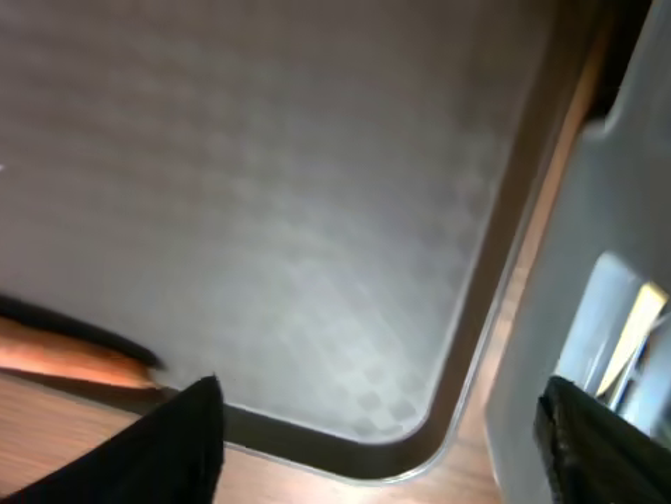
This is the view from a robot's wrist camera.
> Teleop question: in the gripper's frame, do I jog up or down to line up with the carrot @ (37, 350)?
Move the gripper down.
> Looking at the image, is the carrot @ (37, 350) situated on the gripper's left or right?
That's left.
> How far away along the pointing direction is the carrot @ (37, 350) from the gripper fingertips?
Roughly 0.123 m ahead of the tips.
